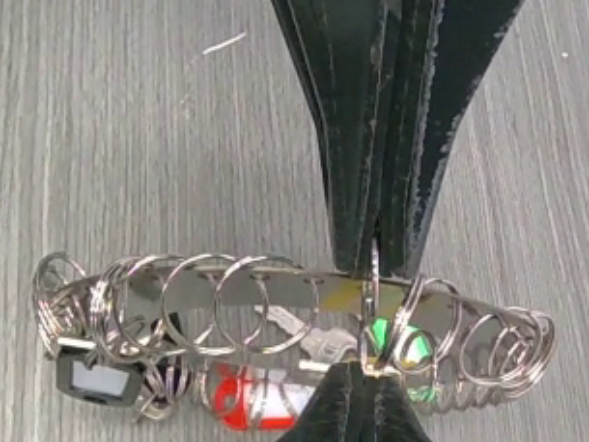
Estimate the distance between the camera and the surface at (33, 398). Measure in mm. -> The z-distance from the camera to the surface at (33, 398) is 275 mm.
Along the viewing direction, how far away is the surface at (414, 87)? Measure in mm. -> The camera depth at the surface at (414, 87) is 117 mm.
What's the range from the camera to the surface at (136, 172)? Measure in mm. -> The camera's distance to the surface at (136, 172) comes out to 318 mm.
